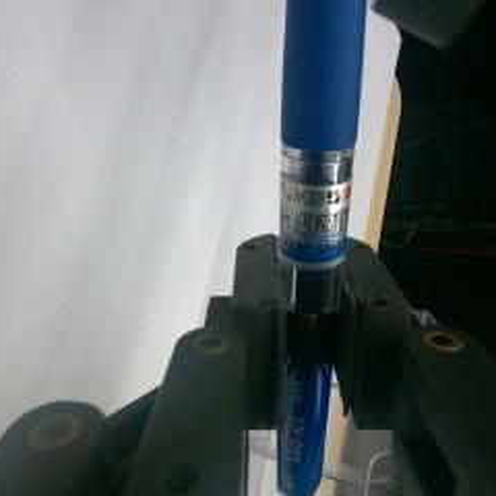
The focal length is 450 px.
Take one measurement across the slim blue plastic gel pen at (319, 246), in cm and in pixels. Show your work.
Actual size: about 1.2 cm
Opposite edges: (280, 244), (344, 248)
Size in pixels = sqrt((344 - 280)^2 + (248 - 244)^2) = 64 px
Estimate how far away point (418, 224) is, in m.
1.82
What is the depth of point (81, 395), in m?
0.17
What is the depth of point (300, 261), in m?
0.08
